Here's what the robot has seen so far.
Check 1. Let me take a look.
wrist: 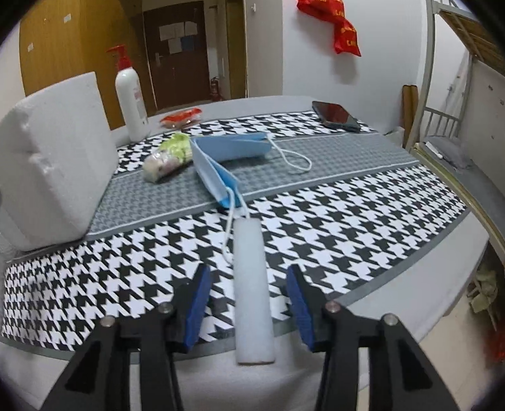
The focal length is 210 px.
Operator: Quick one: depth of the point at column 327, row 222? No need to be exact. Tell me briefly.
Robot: Its depth is about 0.18 m.
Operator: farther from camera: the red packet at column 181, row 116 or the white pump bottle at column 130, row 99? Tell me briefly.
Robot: The farther one is the red packet.
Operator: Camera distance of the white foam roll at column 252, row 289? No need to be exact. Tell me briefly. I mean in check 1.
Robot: Depth: 0.12 m.
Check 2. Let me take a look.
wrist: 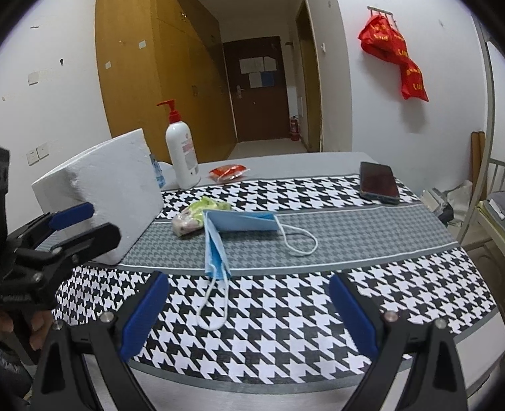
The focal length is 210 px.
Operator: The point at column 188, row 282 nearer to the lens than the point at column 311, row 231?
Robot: yep
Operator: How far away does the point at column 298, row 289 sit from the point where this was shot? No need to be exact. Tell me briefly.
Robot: 0.19 m, roughly.
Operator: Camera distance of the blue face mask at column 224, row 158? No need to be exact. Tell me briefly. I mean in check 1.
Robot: The blue face mask at column 224, row 158 sits about 0.24 m away.
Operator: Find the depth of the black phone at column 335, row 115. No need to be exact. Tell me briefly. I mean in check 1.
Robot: I'd say 0.37 m.
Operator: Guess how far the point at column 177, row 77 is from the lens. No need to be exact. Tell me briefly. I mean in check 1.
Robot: I'd say 2.97 m.
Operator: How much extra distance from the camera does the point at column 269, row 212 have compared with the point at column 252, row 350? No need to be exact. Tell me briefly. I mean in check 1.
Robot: 0.09 m more distance.
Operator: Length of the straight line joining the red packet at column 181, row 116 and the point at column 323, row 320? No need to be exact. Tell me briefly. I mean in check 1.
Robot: Somewhere around 0.39 m.
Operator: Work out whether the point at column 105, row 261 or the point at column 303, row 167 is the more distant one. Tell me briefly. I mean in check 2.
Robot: That's the point at column 303, row 167.
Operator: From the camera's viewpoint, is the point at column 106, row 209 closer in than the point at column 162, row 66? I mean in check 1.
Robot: yep
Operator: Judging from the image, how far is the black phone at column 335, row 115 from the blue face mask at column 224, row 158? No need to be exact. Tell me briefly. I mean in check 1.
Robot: Somewhere around 0.28 m.
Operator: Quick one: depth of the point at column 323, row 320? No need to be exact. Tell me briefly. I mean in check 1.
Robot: 0.07 m.
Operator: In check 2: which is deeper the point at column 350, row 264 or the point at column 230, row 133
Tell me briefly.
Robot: The point at column 230, row 133, by depth.
